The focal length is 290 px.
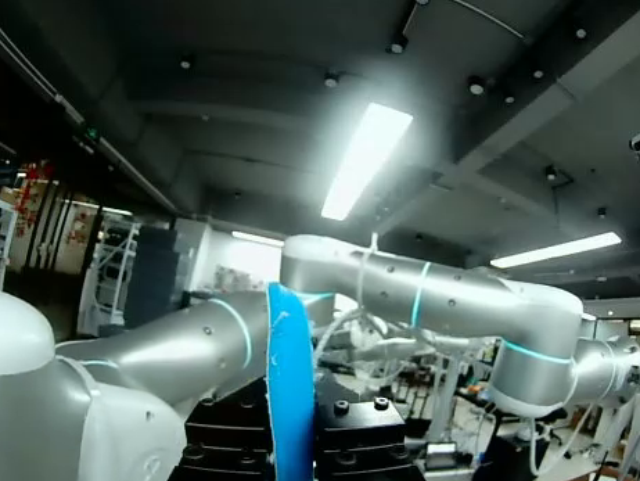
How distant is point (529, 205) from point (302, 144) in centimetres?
243.2

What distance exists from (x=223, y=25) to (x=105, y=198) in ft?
10.93

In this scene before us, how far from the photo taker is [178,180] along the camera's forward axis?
356.1 centimetres

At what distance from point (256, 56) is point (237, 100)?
0.55 m

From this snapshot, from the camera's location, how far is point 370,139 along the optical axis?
1.99 metres

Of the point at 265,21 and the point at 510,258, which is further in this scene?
the point at 510,258

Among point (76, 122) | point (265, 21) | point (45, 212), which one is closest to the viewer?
point (265, 21)

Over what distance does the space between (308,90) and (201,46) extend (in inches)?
37.28

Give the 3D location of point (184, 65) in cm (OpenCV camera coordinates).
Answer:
(-108.4, -152.0, 196.8)

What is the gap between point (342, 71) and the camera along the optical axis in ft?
6.30

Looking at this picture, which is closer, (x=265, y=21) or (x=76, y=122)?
(x=265, y=21)

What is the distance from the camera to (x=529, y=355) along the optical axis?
0.29 m

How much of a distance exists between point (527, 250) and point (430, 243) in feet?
5.63

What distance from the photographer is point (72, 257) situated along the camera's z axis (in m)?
2.96

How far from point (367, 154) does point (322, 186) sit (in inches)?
59.43

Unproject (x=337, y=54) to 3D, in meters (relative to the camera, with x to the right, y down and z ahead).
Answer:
(0.151, -1.319, 1.773)

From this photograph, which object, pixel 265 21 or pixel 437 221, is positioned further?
pixel 437 221

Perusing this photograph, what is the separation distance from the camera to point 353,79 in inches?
77.82

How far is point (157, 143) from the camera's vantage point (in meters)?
2.99

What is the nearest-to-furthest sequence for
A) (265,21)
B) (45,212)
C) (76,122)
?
(265,21), (76,122), (45,212)

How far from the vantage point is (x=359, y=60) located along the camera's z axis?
5.837 ft

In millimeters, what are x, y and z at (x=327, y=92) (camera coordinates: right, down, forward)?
(83, -1205, 2163)

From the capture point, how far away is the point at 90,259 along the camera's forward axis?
325.3 centimetres
